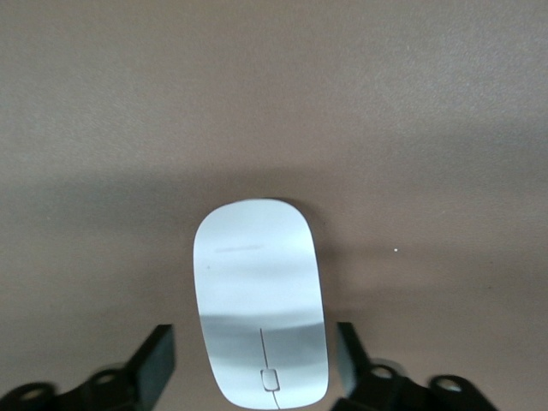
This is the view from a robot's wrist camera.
I'd like the distance from the camera to the surface at (472,306).
Answer: ~16.4cm
Which has the larger distance to the camera, the surface at (290,116) or the surface at (72,271)?
Answer: The surface at (72,271)
How far does the camera sit from the surface at (17,214)?
Answer: ~17.1cm
